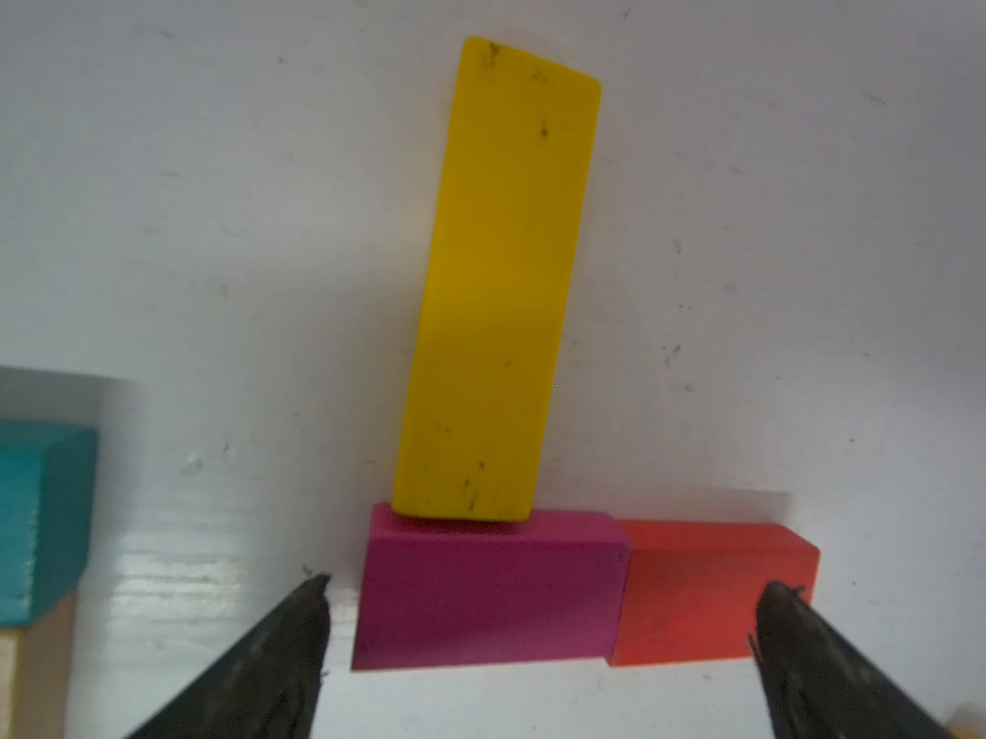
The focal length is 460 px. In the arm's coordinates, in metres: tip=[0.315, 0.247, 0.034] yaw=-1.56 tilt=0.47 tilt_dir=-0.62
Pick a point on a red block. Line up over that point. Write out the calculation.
Red block: at (690, 597)
Going straight down, the gripper lands at: (534, 573)
Offset right in the image: about 0.043 m
Offset up in the image: about -0.013 m
Image right, in the arm's axes = (cos(yaw), sin(yaw)) = (cos(-1.56), sin(-1.56)) = (0.011, -1.000)
Image up, in the arm's axes = (-sin(yaw), cos(yaw)) = (1.000, 0.011)
Move = offset right * image right + offset up * image up = 0.043 * (0.011, -1.000) + (-0.013) * (1.000, 0.011) = (-0.013, -0.043) m
Goal = tip + move = (0.315, 0.247) + (-0.013, -0.043) = (0.302, 0.204) m
Distance to move = sqrt((-0.013)^2 + (-0.043)^2) = 0.045 m
Already lined up (within 0.02 m)? 0.045 >= 0.02, so no
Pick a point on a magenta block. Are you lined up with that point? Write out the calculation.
Magenta block: at (487, 591)
Going straight down, the gripper lands at: (534, 573)
Offset right in the image: about -0.011 m
Offset up in the image: about -0.002 m
Image right, in the arm's axes = (cos(yaw), sin(yaw)) = (cos(-1.56), sin(-1.56)) = (0.011, -1.000)
Image up, in the arm's axes = (-sin(yaw), cos(yaw)) = (1.000, 0.011)
Move = offset right * image right + offset up * image up = -0.011 * (0.011, -1.000) + (-0.002) * (1.000, 0.011) = (-0.002, 0.011) m
Goal = tip + move = (0.315, 0.247) + (-0.002, 0.011) = (0.313, 0.258) m
Distance to move = sqrt((-0.002)^2 + 0.011^2) = 0.011 m
Lined up (within 0.02 m)? 0.011 < 0.02, so yes
